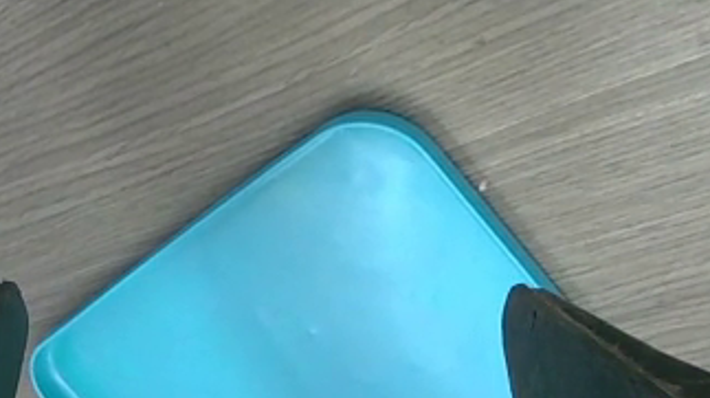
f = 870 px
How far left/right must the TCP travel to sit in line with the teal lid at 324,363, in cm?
It's 1.9 centimeters to the right.
